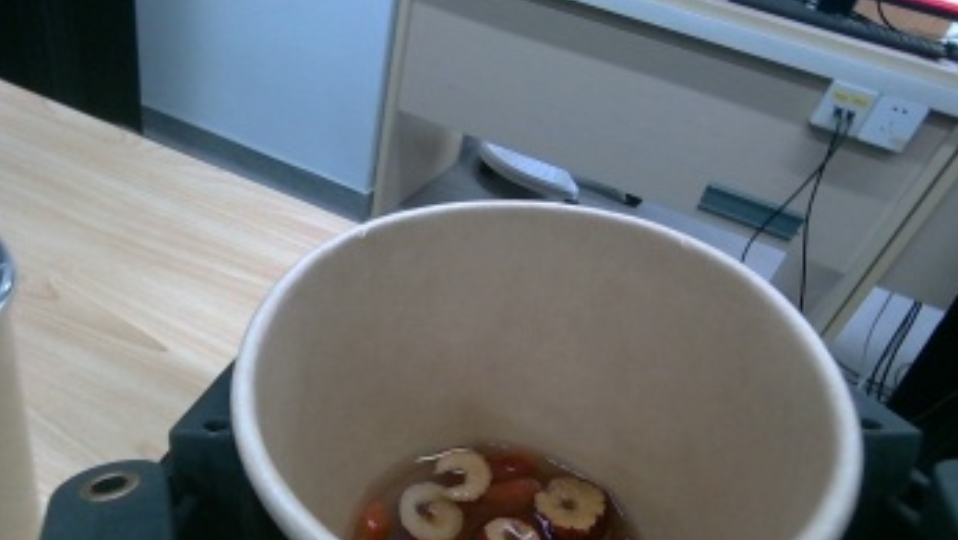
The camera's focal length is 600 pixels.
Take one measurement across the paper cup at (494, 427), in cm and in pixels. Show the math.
Physical span ≈ 6.8 cm
Edge pixels: (233, 427), (856, 427)
Apparent span = 856 − 233 = 623 px
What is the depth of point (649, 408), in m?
0.11
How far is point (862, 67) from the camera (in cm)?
108.2
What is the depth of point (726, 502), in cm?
8.7
